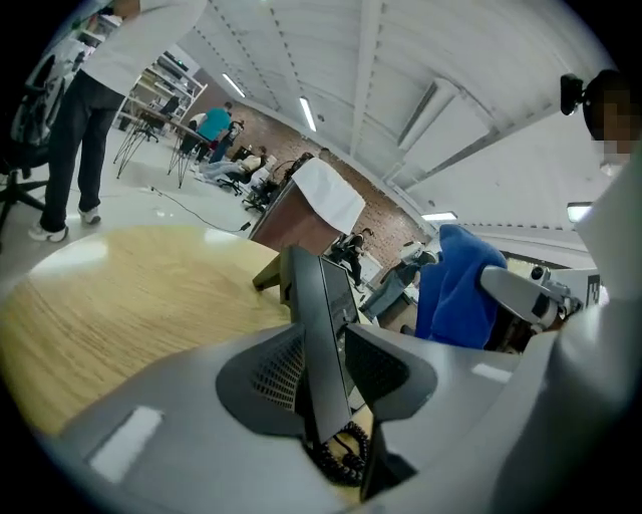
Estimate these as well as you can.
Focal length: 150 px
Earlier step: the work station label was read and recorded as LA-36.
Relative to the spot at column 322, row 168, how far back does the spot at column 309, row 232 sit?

0.15 metres.

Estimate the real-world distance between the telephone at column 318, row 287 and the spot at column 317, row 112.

4.58 metres.

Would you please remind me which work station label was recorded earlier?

The work station label recorded earlier was LA-36.

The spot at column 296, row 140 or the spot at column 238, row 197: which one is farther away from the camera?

The spot at column 296, row 140.

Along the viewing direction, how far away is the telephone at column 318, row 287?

0.17 metres.

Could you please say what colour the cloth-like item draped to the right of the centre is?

Bright blue

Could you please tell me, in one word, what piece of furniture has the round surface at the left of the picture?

Table

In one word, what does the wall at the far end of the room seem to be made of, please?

Brick

